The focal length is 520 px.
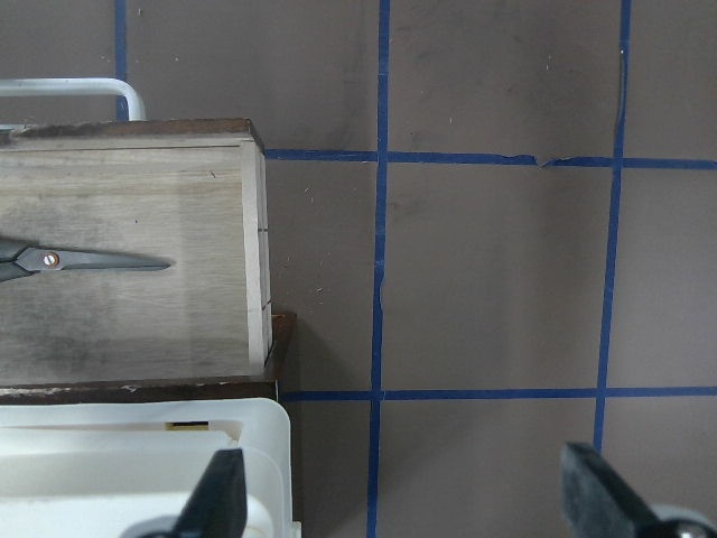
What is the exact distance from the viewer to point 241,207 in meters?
0.385

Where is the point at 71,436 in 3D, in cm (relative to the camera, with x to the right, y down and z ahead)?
(-14.5, 8.3, 26.1)

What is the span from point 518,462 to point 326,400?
0.702 ft

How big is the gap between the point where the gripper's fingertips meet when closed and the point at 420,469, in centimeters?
41.2

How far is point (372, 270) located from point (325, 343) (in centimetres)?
8.7

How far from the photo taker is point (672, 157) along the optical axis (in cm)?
52.9

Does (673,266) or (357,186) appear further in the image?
(673,266)

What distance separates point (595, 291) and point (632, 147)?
0.494 ft

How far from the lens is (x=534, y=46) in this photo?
0.507m

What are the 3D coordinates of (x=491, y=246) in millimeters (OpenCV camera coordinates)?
(132, -25, 524)

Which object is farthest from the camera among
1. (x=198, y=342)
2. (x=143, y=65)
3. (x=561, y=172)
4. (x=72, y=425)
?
(x=561, y=172)

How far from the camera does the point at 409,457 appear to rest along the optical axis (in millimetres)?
539

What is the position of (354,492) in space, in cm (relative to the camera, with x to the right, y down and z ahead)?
(-0.5, 22.9, 53.8)

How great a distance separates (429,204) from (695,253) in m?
0.286

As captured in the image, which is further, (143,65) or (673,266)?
(673,266)

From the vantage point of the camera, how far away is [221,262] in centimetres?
38.4

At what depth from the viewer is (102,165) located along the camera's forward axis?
1.212 ft

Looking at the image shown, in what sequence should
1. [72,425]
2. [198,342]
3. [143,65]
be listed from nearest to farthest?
[72,425] → [198,342] → [143,65]

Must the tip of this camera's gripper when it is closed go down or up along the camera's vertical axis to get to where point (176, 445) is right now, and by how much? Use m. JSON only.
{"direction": "down", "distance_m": 0.028}

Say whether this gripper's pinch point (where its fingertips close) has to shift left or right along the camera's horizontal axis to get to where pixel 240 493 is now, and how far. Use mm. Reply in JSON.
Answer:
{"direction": "left", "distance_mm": 45}

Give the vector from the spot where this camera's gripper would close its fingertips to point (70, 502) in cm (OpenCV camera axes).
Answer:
(-13.4, 4.0, 5.8)

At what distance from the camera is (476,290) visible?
0.527 m

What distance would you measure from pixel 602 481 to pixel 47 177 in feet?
1.285

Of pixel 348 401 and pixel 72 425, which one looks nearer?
pixel 72 425

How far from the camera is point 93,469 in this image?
0.776 feet

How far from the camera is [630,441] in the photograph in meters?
0.556

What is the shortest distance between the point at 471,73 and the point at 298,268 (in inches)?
9.97
